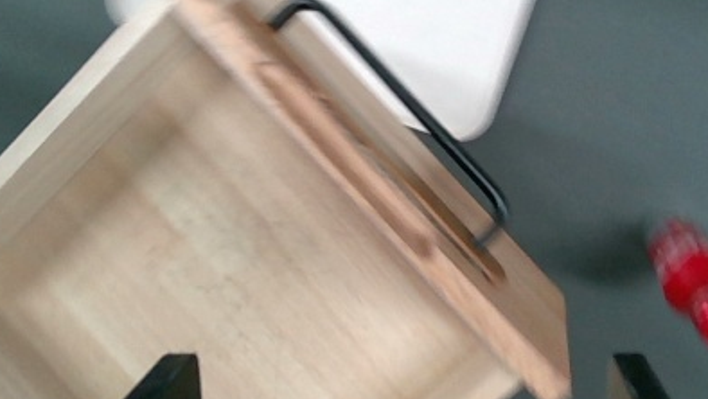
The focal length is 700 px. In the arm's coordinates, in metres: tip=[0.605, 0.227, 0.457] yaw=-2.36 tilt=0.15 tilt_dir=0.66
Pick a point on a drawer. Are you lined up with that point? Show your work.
Drawer: at (216, 290)
Going straight down, the gripper lands at: (513, 129)
Error right in the picture ≈ -0.145 m
Error up in the picture ≈ -0.056 m
Picture right, in the arm's axes = (cos(yaw), sin(yaw)) = (cos(-2.36), sin(-2.36)) = (-0.710, -0.704)
Picture up, in the arm's axes = (-sin(yaw), cos(yaw)) = (0.704, -0.710)
Move = error right × picture right + error up × picture up = -0.145 × (-0.710, -0.704) + (-0.056) × (0.704, -0.710) = (0.064, 0.142) m
Target = tip + move = (0.605, 0.227) + (0.064, 0.142) = (0.669, 0.369) m
Length of the move = √(0.064² + 0.142²) = 0.156 m
Lined up (within 0.02 m)? 0.156 ≥ 0.02, so no
